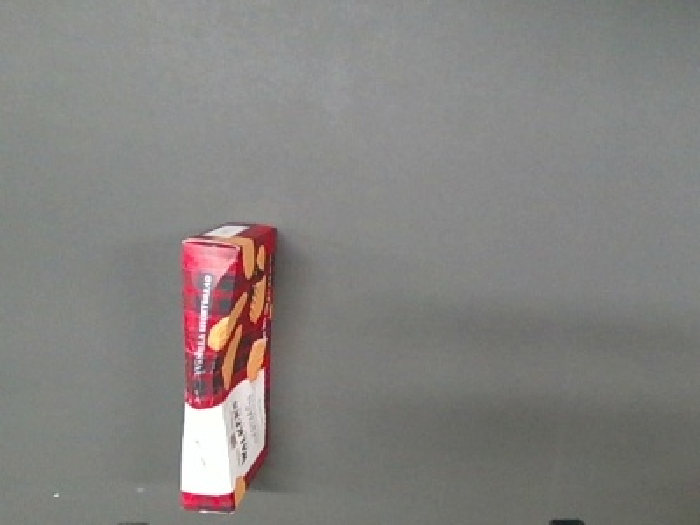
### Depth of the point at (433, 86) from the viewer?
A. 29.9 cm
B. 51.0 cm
B

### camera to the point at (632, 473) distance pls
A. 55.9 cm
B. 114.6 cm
A

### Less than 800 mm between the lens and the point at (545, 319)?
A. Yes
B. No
A

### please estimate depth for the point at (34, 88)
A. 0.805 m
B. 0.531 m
B

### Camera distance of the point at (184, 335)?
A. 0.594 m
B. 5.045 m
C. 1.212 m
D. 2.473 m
A

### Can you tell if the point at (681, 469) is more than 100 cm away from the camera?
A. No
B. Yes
A

